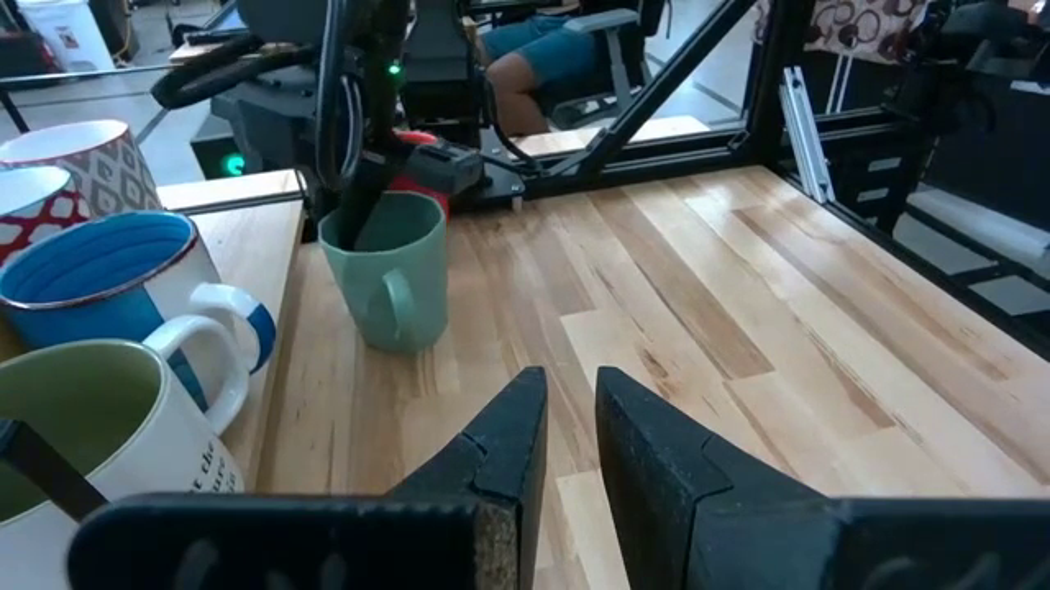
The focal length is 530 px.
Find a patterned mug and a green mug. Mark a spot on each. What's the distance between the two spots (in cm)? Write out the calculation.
Patterned mug: pixel (89, 146), depth ≈ 37.4 cm
Green mug: pixel (391, 272), depth ≈ 36.1 cm
Offset in the image plane ≈ 23.8 cm
Depth offset = 37.4 - 36.1 = 1.3 cm
Straight-line distance = sqrt(offset in the image plane^2 + depth offset^2) = sqrt(23.8^2 + 1.3^2) = 23.8 cm
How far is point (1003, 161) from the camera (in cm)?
199.3
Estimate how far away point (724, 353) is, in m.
0.392
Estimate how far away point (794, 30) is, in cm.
54.7
